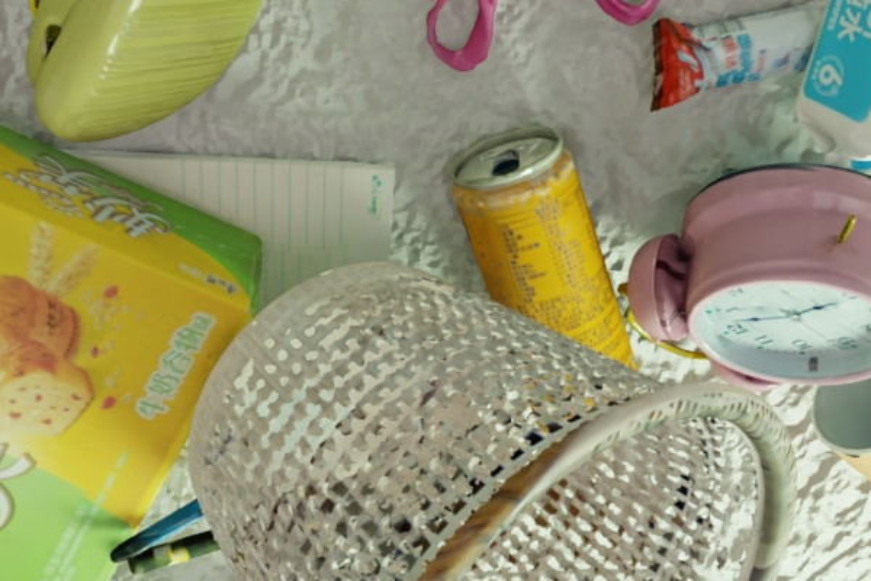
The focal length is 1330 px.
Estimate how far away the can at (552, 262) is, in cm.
63.7
